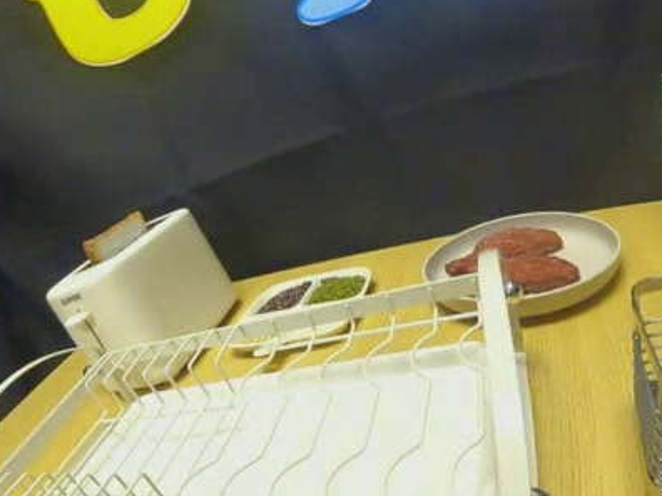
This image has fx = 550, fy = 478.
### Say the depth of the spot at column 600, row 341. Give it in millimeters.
368

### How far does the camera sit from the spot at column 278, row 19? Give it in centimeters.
69.0

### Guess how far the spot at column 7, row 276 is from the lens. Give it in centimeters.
98.5

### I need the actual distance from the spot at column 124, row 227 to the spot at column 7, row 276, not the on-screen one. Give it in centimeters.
53.1

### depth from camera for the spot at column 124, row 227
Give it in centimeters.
64.8

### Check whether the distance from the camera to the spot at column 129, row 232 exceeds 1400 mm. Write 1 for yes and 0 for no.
0

